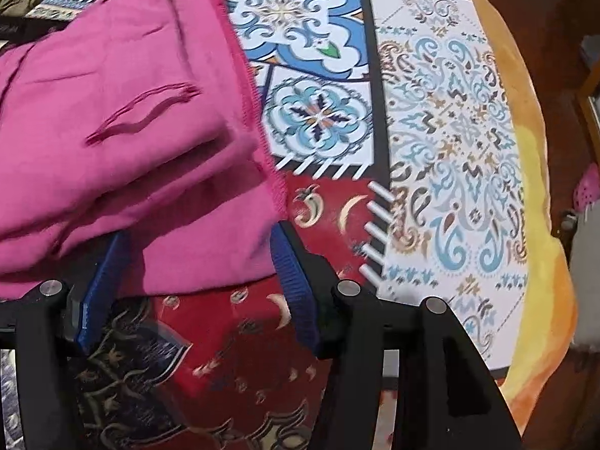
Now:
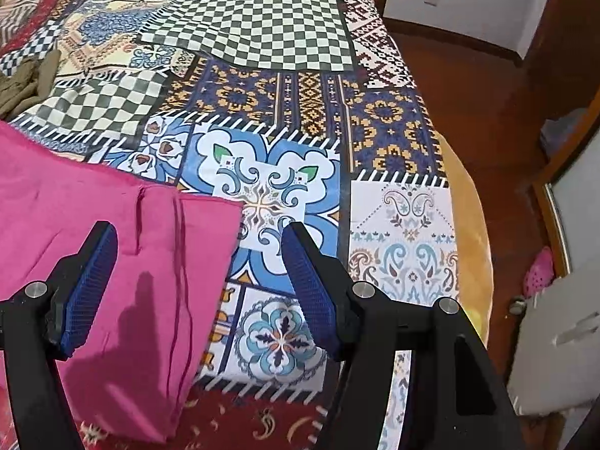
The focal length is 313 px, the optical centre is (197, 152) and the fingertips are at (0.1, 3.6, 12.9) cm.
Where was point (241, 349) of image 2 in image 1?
[274, 120]
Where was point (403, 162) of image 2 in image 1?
out of view
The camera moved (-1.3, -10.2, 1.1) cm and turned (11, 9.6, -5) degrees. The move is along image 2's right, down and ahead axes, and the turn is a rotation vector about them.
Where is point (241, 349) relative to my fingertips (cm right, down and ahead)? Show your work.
In image 1: (274, 120)
Lens distortion: too large to triangulate
Depth ≈ 16.1 cm
Right of the camera ≈ 2.7 cm
Down from the camera ≈ 12.0 cm
Offset = (right, down, depth) - fingertips = (2.7, 12.0, 16.1) - (0.1, 3.6, 12.9) = (2.6, 8.4, 3.2) cm
Between the fingers? no
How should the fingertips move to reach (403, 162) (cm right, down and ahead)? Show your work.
In image 1: out of view, so can't triangulate
Depth ≈ 22.7 cm
Right of the camera ≈ 17.8 cm
Down from the camera ≈ 0.9 cm
Offset = (right, down, depth) - fingertips = (17.8, 0.9, 22.7) - (0.1, 3.6, 12.9) = (17.7, -2.7, 9.8) cm
Between the fingers? no
